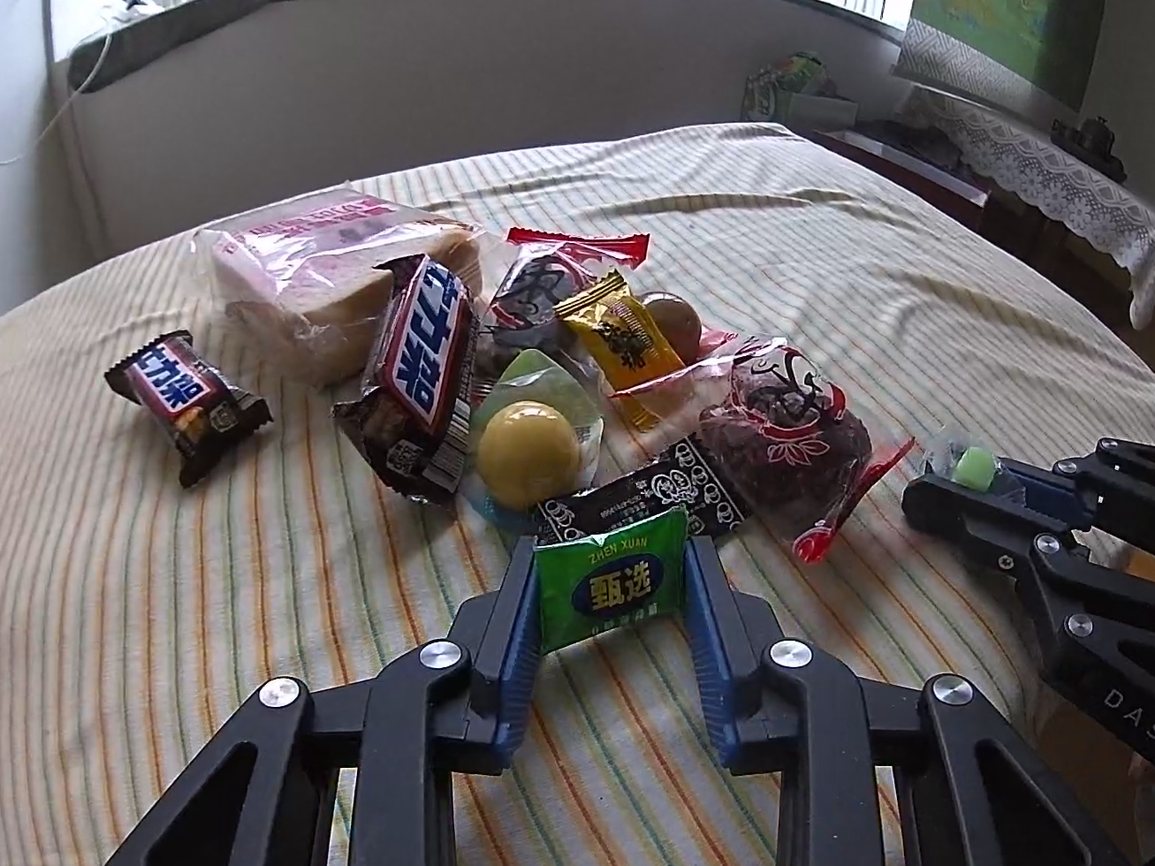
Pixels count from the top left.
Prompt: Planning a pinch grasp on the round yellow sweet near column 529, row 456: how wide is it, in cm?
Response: 2.6 cm

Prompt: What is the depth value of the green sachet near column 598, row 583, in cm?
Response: 10.6 cm

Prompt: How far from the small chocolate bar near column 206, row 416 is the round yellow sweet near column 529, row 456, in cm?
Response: 10.3 cm

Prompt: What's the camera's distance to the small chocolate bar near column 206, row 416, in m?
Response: 0.129 m

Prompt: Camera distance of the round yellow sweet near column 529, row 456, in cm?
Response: 12.7 cm

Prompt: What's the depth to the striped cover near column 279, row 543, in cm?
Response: 11.9 cm

